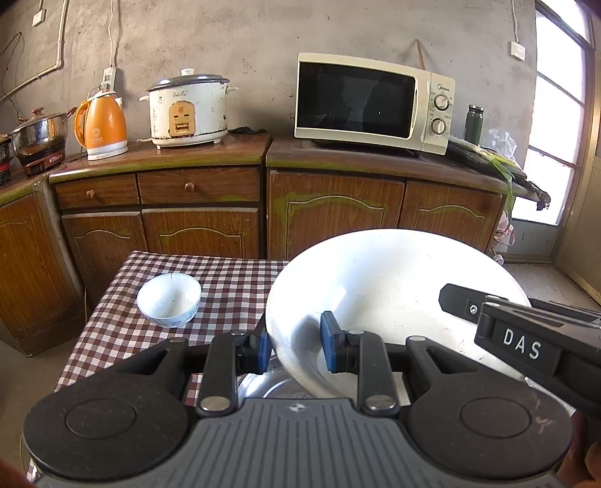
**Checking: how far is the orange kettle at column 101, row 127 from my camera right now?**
approximately 0.695 metres

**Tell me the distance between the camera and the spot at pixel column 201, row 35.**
approximately 0.840 metres

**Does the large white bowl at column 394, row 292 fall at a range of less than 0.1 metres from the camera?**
no

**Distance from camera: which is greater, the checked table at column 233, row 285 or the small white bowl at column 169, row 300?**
the checked table

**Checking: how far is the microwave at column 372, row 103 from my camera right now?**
approximately 0.665 metres

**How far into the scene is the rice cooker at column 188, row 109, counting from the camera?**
approximately 0.694 metres

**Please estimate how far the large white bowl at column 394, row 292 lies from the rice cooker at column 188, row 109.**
approximately 0.786 metres

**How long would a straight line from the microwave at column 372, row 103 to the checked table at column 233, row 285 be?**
approximately 0.595 metres

